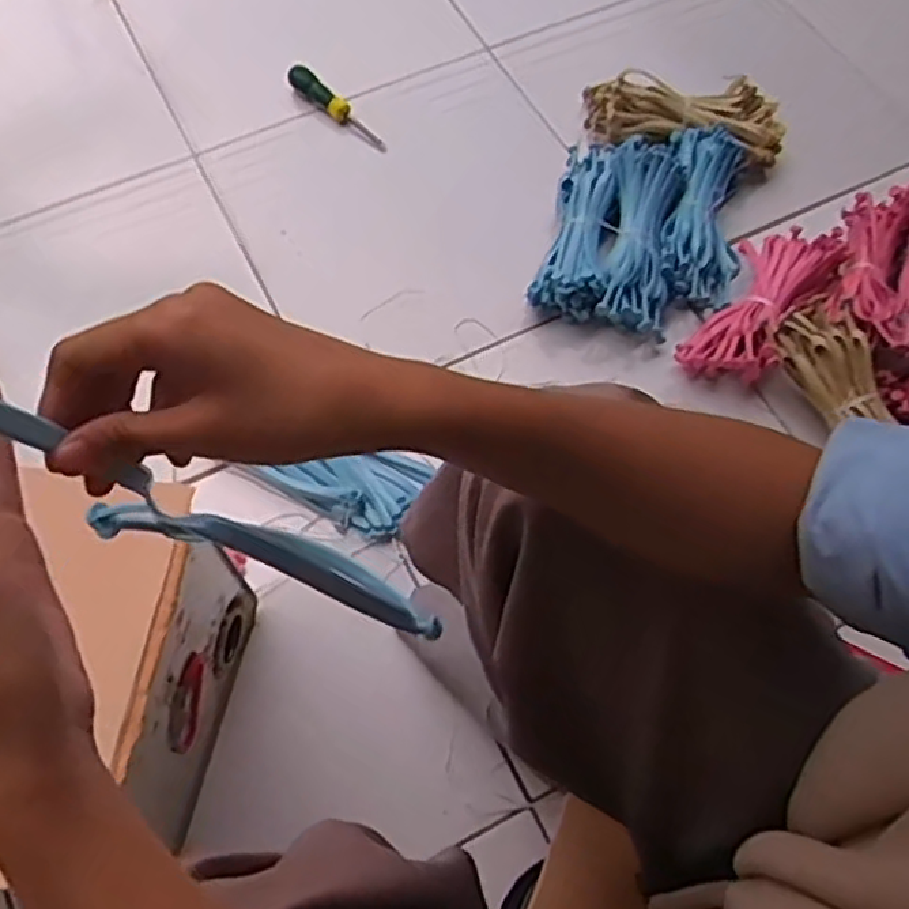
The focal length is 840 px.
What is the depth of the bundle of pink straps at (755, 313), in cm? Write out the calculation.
Opposite edges: (800, 228), (708, 378)
Real span ~ 18.2 cm
Apparent span = sqrt((800 - 708)**2 + (378 - 228)**2) = 176 px
Distance = focal length * real span / apparent span = 840 * 18.2 / 176 = 86.9 cm
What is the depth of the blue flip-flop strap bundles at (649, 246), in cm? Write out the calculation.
Opposite edges: (537, 269), (740, 268)
Real span ~ 21.6 cm
Apparent span = sqrt((740 - 537)**2 + (269 - 268)**2) = 203 px
Distance = focal length * real span / apparent span = 840 * 21.6 / 203 = 89.4 cm
